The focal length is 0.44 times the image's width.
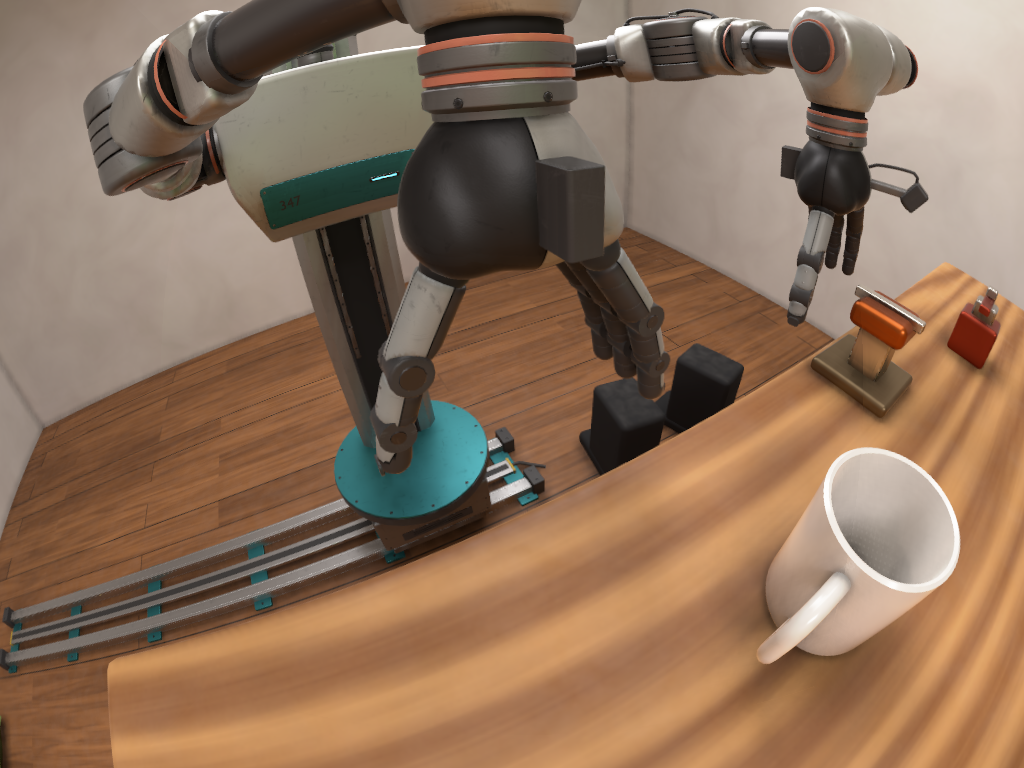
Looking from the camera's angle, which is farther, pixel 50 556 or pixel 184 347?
pixel 184 347

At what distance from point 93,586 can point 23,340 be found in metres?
1.727

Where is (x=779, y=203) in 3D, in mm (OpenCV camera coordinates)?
(1395, -942, 1914)

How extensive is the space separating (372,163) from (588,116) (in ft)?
7.958

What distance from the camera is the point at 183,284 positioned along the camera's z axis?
1928 millimetres

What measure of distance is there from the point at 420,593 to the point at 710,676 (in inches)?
6.45

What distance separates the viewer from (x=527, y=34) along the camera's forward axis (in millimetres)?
113

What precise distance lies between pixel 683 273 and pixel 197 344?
9.510ft

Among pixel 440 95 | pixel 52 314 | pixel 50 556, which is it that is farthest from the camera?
pixel 52 314

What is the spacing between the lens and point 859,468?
18.1cm

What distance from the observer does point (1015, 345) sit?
36.3 cm

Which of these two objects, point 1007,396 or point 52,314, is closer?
point 1007,396

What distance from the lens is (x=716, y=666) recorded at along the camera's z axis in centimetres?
18.1

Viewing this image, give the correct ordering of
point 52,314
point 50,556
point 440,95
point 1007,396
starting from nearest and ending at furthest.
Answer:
point 440,95 → point 1007,396 → point 50,556 → point 52,314

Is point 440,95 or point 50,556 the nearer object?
point 440,95

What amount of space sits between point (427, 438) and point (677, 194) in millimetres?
2310

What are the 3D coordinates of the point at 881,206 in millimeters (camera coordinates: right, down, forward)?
(1640, -788, 1396)

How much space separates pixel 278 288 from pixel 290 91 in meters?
1.993

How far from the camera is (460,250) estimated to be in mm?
150

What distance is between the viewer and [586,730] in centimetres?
16.5

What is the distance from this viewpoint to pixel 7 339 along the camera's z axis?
4.552 feet

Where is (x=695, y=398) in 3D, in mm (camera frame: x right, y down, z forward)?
(593, 47, 1363)

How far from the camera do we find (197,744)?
0.473ft
